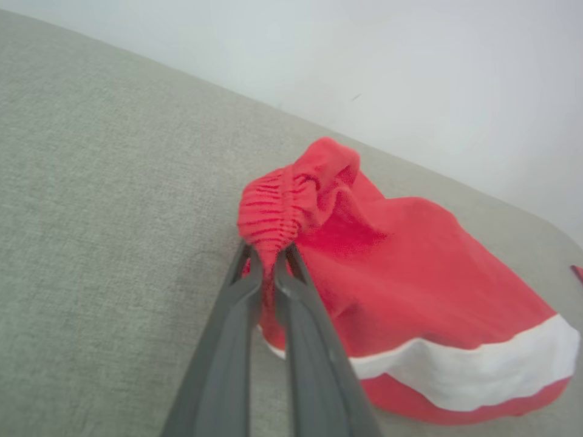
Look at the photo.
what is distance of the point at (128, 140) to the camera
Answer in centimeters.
20.5cm.
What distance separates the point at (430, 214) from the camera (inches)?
8.0in.
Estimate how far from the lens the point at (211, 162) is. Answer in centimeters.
22.8cm.
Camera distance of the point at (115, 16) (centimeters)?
42.4cm.
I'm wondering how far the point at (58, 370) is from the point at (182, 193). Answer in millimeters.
122mm.
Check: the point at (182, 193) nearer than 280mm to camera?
Yes.
